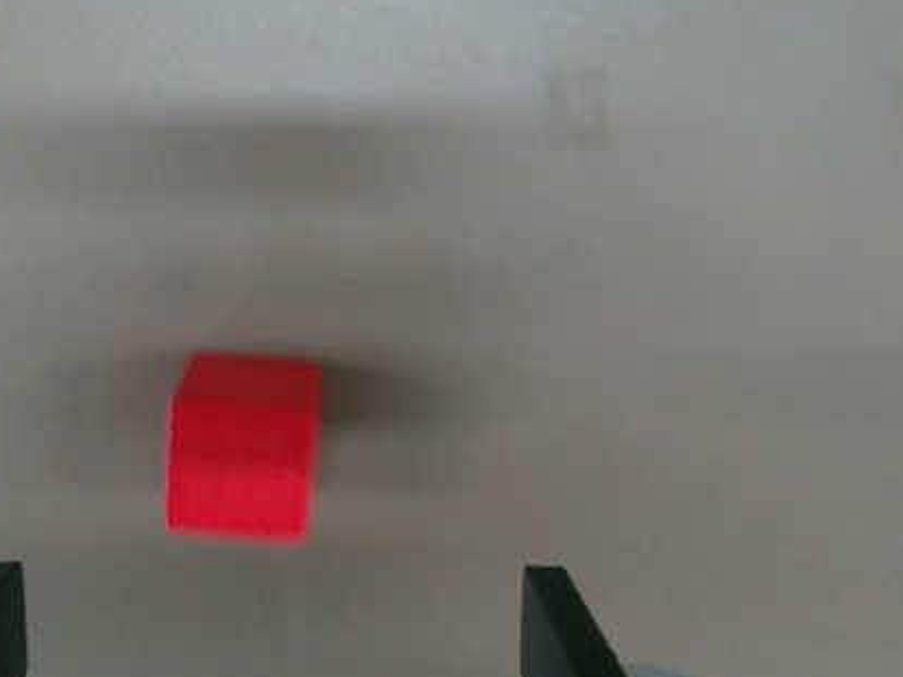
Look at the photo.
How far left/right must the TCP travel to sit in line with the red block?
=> Left: 18 mm
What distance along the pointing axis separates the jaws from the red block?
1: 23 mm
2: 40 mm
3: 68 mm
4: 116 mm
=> 4
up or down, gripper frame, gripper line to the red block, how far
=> Up: 3 mm
